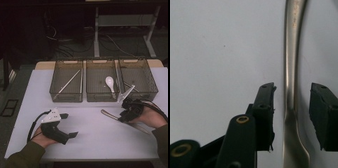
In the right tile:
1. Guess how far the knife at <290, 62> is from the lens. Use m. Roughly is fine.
0.13 m
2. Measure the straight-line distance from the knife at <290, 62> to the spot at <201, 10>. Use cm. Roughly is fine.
10 cm
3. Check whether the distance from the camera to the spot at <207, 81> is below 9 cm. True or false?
False
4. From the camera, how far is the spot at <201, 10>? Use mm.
150 mm
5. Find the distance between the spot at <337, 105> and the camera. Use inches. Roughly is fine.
3 in
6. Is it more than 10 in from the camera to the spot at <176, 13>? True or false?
False
